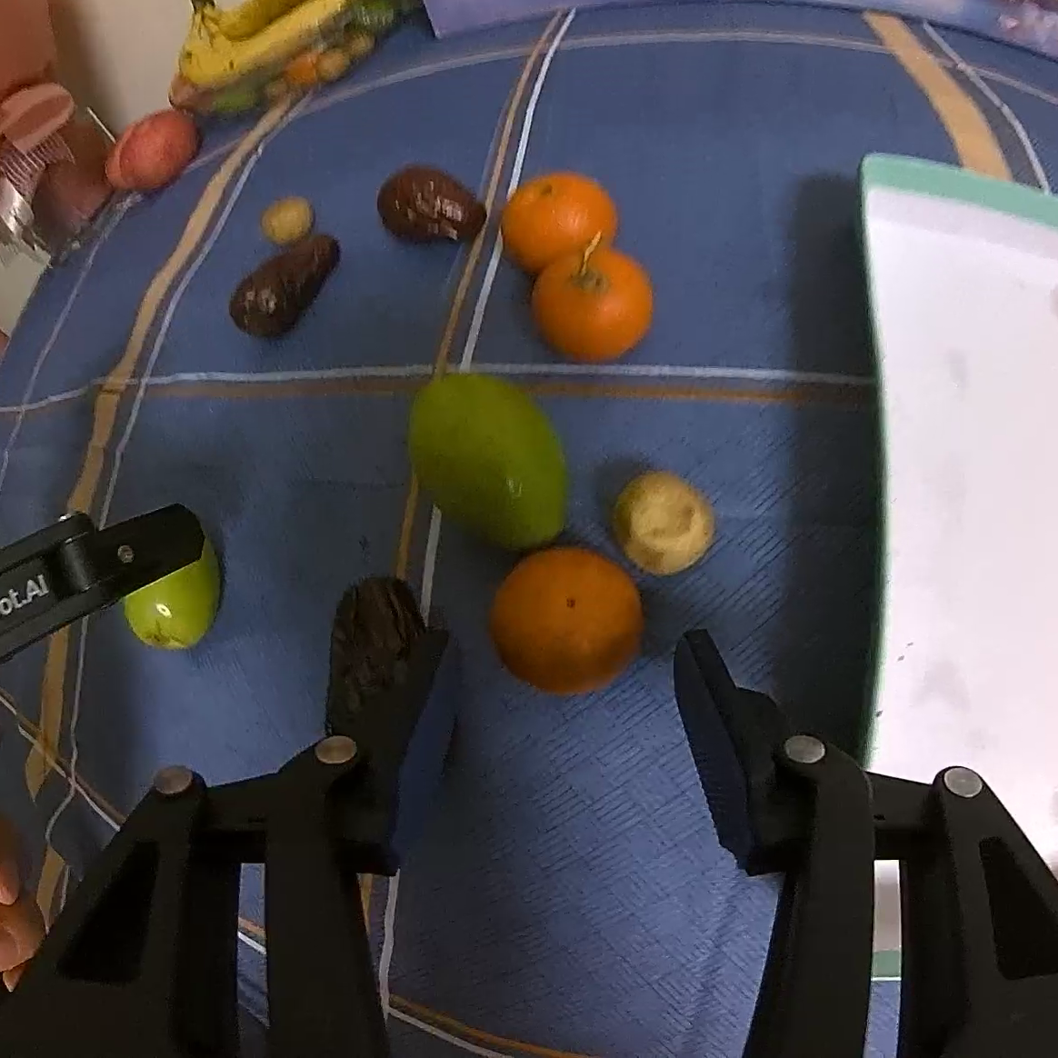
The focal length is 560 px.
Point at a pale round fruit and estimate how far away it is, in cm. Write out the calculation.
Position in the image: (663, 522)
Edge pixels: (621, 492), (703, 557)
Size in the image = √((703 − 621)² + (557 − 492)²) = 105 px
Actual size ≈ 2.5 cm
Distance = focal length × actual size ÷ size in the image = 560 × 2.5 ÷ 105 = 13.3 cm
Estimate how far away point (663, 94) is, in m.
0.201
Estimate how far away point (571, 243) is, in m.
0.160
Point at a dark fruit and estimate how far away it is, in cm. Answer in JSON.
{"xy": [371, 621], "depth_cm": 13.7}
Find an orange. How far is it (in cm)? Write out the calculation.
Position in the image: (567, 618)
Edge pixels: (502, 582), (633, 660)
Size in the image = √((633 − 502)² + (660 − 582)²) = 152 px
Actual size ≈ 3.5 cm
Distance = focal length × actual size ÷ size in the image = 560 × 3.5 ÷ 152 = 12.9 cm
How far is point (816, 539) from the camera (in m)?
0.136
